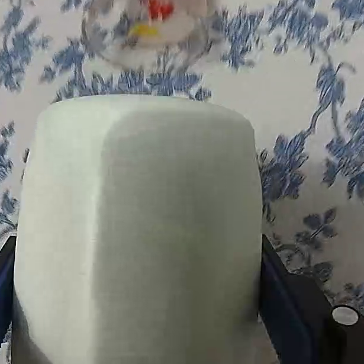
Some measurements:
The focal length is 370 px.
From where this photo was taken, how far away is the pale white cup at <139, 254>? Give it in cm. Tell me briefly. The camera is 7.9 centimeters from the pale white cup at <139, 254>.
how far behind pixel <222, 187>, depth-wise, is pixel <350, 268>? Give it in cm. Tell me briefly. by 7.6 centimeters
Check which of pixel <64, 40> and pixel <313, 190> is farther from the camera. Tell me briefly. The more distant is pixel <64, 40>.
